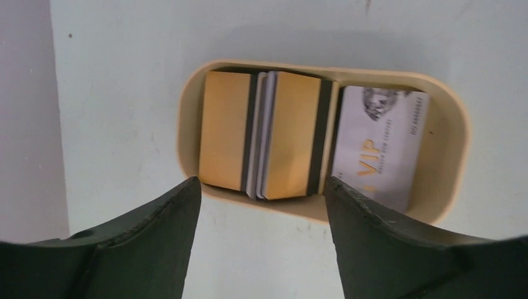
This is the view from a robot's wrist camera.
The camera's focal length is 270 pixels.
If the column index for the pale card near 379,146 were accidentally copied from the credit cards near 264,131, would it be too large or too small, with columns numbered left to right?
Too small.
Imagine arms parked at each side of the frame. Which arm, left or right, would need to stretch less to reach the pale card near 379,146?
Right.
